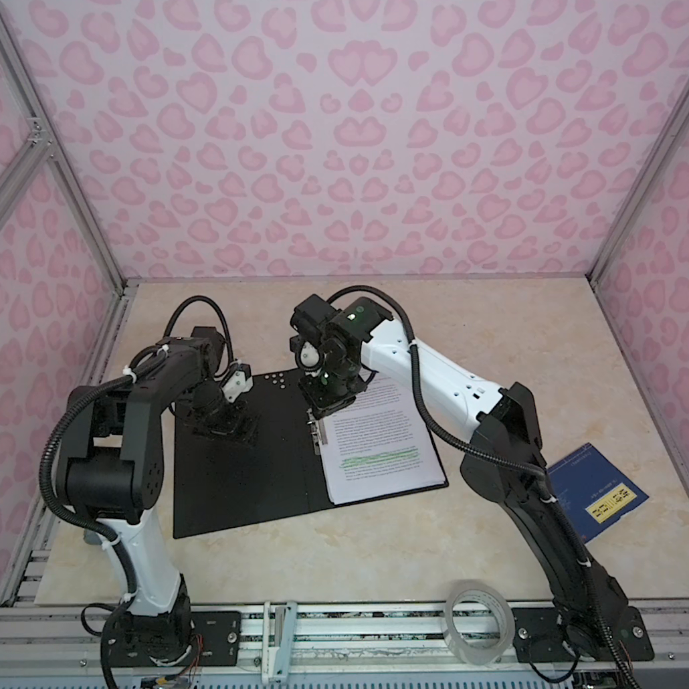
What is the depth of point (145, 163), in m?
1.017
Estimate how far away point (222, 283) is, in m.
1.225
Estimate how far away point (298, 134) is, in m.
0.982
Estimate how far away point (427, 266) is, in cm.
125.0
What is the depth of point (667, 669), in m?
0.735
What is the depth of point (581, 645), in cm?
66.6
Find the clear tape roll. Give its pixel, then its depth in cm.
(507, 622), 71.7 cm
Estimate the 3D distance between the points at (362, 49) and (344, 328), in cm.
52.9
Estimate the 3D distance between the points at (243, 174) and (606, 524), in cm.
93.6
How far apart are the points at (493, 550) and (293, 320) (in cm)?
50.9
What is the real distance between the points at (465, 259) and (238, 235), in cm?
55.2
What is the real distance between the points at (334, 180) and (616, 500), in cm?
80.3
